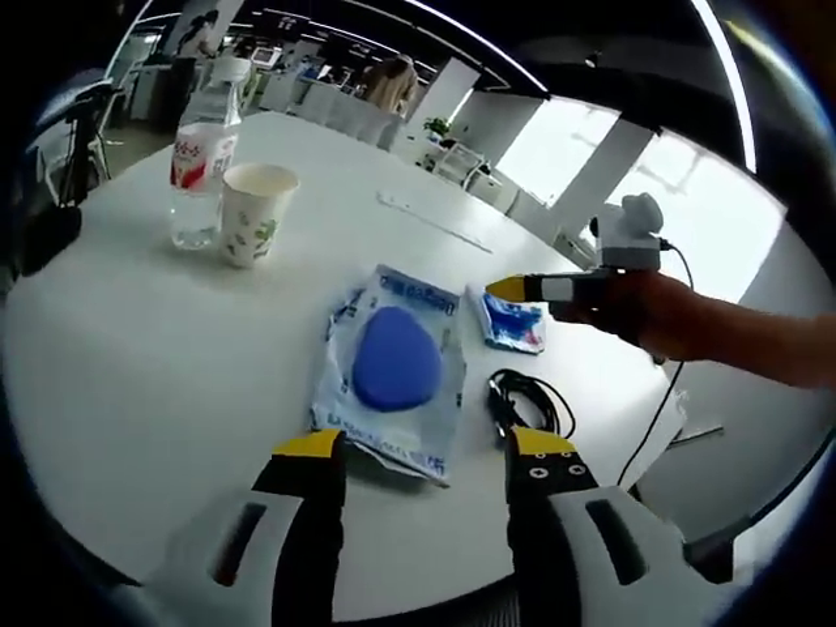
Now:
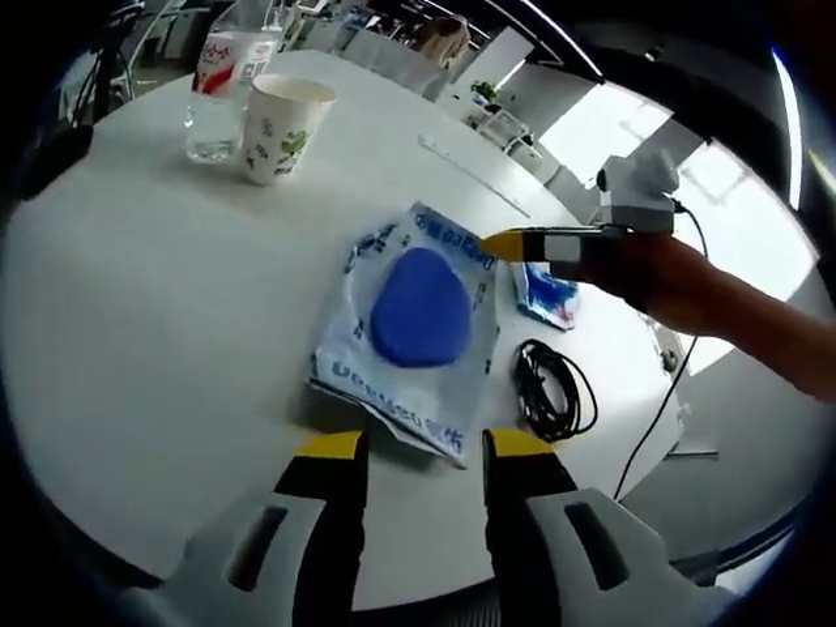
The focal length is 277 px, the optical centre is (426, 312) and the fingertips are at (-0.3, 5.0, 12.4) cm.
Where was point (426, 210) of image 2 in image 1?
[389, 272]
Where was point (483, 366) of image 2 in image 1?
[455, 400]
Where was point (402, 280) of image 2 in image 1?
[375, 338]
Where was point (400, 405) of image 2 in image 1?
[386, 442]
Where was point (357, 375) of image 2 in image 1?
[347, 422]
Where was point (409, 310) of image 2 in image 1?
[384, 363]
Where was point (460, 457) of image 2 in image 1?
[443, 478]
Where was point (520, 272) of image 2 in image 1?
[481, 310]
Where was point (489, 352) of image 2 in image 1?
[459, 387]
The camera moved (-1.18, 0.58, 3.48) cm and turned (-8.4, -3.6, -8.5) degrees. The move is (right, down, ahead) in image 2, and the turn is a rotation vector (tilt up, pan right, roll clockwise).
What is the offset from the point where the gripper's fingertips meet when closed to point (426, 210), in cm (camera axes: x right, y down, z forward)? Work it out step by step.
Match in image 1: (389, 272)
Lens distortion: too large to triangulate
Estimated depth ~ 24.9 cm
Right of the camera ~ 0.0 cm
Down from the camera ~ -9.5 cm
Offset = (right, down, depth) - fingertips = (0.0, -9.5, 24.9) - (-0.3, 5.0, 12.4) = (0.3, -14.5, 12.5) cm
Would the fingertips close on that exact spot? no
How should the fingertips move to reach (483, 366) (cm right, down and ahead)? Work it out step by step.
Match in image 1: (455, 400)
Lens distortion: small
Corrected for the turn = (455, 400) rotated by (8.4, 3.6, 8.5) degrees = (461, 362)
Shift in x = 461 - 483 = -22 px
Pixels from centre = 461 - 426 = 35 px
Depth = (focal length * move right - pixels from centre * move ahead) / shift = (277 * (-1.18) - 35 * 3.48) / (-22) = (-326.86 - 121.8) / (-22) = -448.66 / (-22) = 20.4 cm
Right of the camera ~ 4.3 cm
Down from the camera ~ 4.1 cm
Offset = (right, down, depth) - fingertips = (4.3, 4.1, 20.4) - (-0.3, 5.0, 12.4) = (4.6, -0.9, 8.0) cm
Would the fingertips close on that exact spot? no
